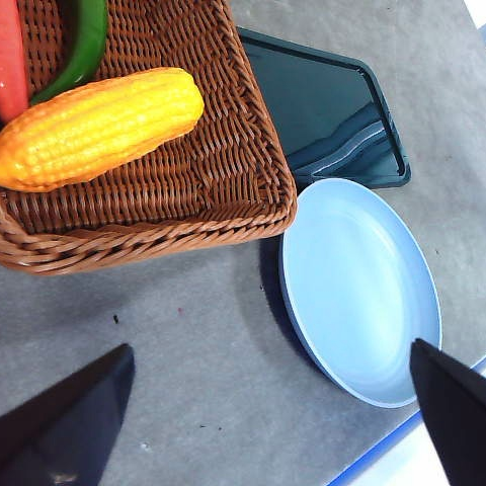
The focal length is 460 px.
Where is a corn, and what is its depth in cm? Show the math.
Location: (100, 126)
Endpoints: (74, 89), (109, 169)
Size in pixels = √((109 - 74)² + (169 - 89)²) = 87 px
Real size ≈ 4.6 cm
Depth = focal length × real size / size in pixels = 460 × 4.6 / 87 = 24.3 cm
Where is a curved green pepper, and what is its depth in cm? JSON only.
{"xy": [85, 37], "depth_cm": 28.8}
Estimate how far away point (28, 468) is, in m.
0.079
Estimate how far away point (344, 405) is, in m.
0.363
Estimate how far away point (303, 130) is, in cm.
45.2
